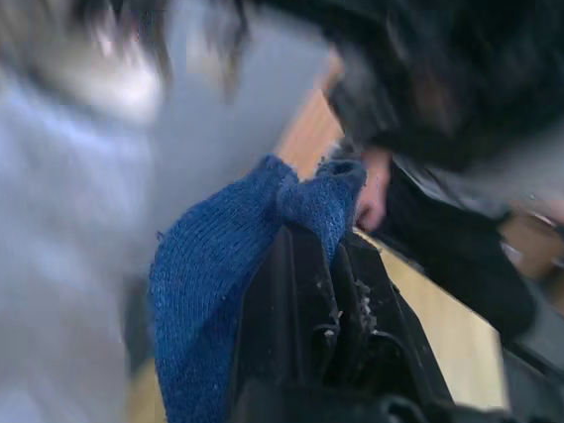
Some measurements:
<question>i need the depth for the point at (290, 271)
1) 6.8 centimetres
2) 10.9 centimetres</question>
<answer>1) 6.8 centimetres</answer>
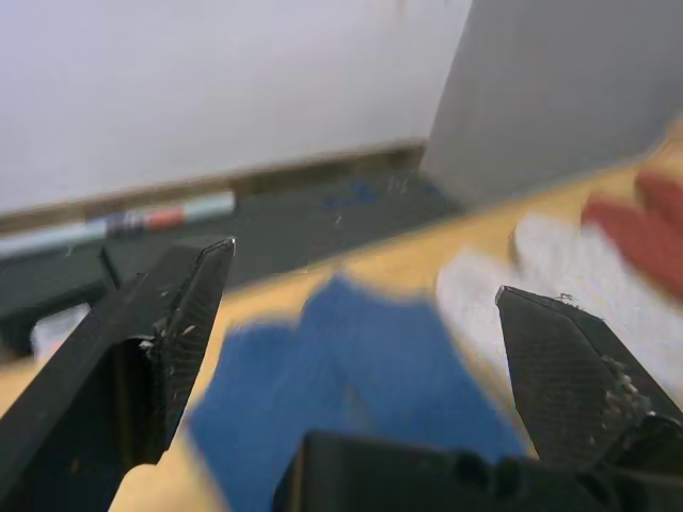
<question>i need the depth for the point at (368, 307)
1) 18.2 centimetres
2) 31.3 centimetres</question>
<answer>2) 31.3 centimetres</answer>
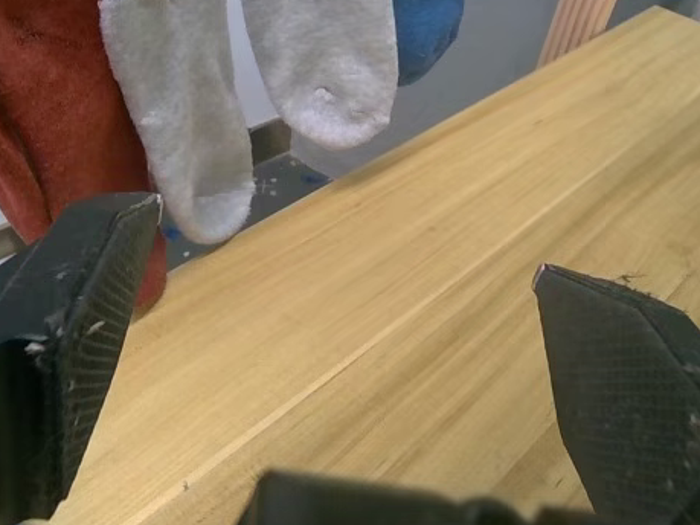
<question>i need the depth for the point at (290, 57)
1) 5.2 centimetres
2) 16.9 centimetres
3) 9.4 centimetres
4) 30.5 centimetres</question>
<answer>4) 30.5 centimetres</answer>
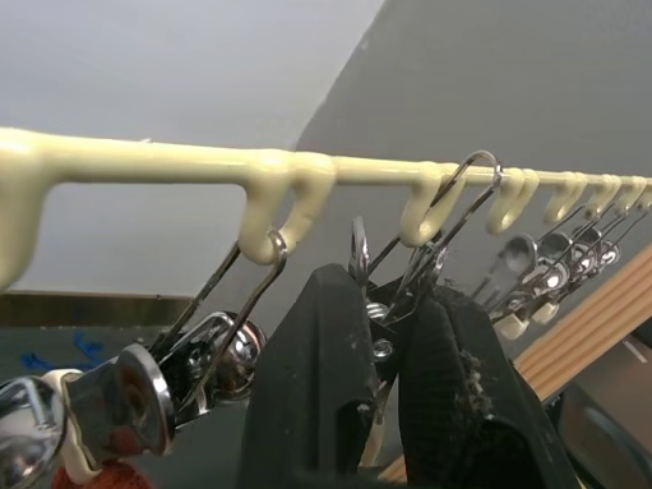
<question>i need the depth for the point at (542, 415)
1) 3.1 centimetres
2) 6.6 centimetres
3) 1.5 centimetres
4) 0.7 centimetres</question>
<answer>2) 6.6 centimetres</answer>
